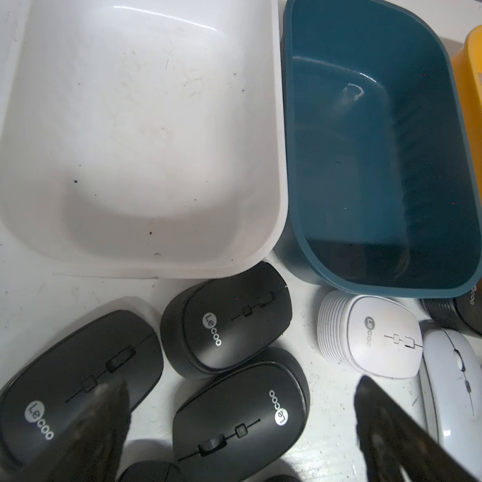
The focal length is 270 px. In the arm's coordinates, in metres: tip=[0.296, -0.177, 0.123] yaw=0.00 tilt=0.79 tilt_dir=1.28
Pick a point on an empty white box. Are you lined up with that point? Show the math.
Empty white box: pixel (139, 145)
Where the gripper would land, going straight down: (203, 358)
Offset right in the image ~ -0.054 m
Offset up in the image ~ 0.150 m
Image right, in the arm's axes = (cos(yaw), sin(yaw)) = (cos(0.00), sin(0.00)) = (1.000, 0.000)
Image up, in the arm's axes = (-sin(yaw), cos(yaw)) = (0.000, 1.000)
Move = offset right * image right + offset up * image up = -0.054 * (1.000, 0.000) + 0.150 * (0.000, 1.000) = (-0.054, 0.150) m
Target = tip + move = (0.296, -0.177) + (-0.054, 0.150) = (0.242, -0.027) m
Distance to move = sqrt((-0.054)**2 + 0.150**2) = 0.159 m
Lined up (within 0.02 m)? 0.159 >= 0.02, so no
